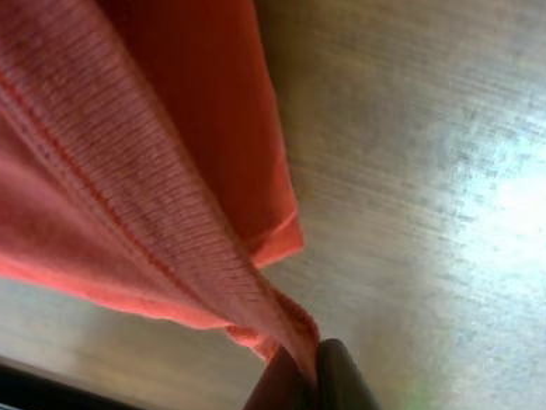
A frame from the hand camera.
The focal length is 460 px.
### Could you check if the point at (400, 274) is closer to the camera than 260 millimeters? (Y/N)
Y

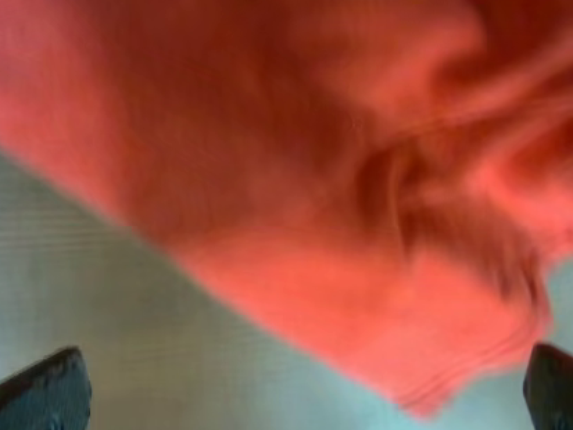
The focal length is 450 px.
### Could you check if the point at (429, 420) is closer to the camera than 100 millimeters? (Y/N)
N

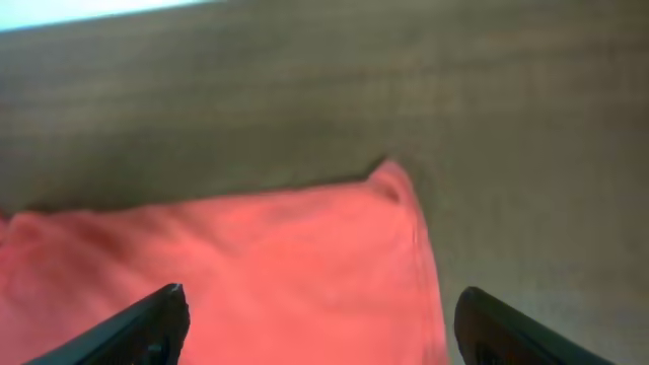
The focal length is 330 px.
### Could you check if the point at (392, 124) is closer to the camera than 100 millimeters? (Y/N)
N

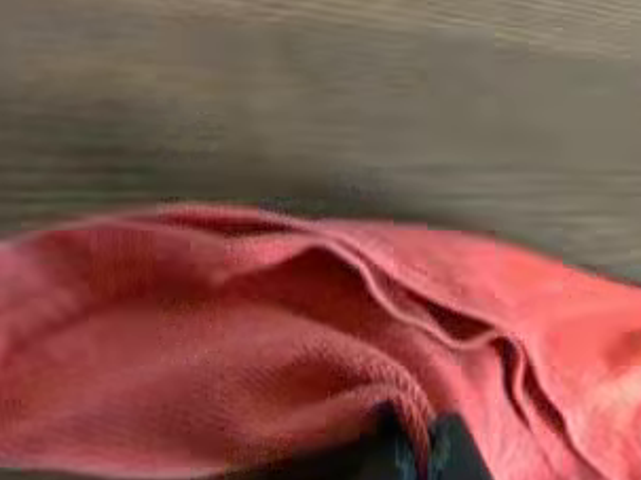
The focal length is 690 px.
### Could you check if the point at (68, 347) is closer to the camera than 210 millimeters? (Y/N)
Y

